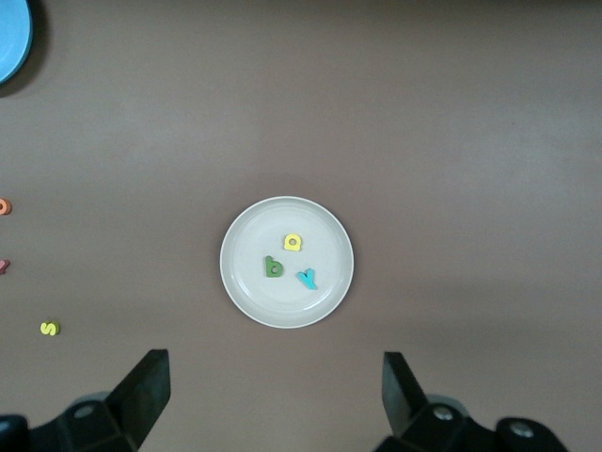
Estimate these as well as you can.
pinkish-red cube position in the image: can't see any pinkish-red cube
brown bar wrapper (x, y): not in this picture
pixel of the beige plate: (246, 236)
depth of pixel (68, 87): 55 cm
